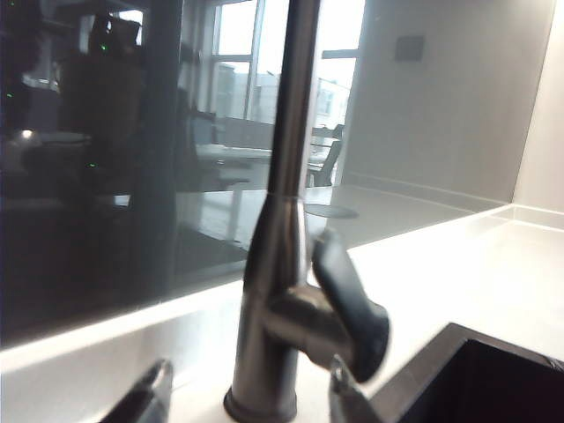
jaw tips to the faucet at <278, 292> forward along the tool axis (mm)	119
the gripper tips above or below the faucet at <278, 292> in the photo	below
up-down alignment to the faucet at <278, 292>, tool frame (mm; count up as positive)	-76
